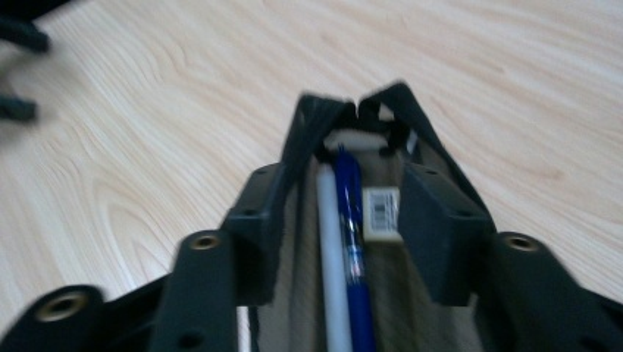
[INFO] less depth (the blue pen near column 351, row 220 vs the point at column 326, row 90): blue pen near column 351, row 220
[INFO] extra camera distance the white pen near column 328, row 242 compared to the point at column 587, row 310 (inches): 5.3
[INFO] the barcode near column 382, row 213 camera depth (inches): 7.5
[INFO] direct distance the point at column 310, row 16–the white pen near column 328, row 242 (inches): 9.0
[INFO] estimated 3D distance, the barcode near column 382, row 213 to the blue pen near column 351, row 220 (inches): 0.8
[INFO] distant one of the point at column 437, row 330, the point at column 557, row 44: point at column 557, row 44
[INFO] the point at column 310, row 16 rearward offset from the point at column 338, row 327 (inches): 5.7
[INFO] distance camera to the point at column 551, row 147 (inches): 8.3
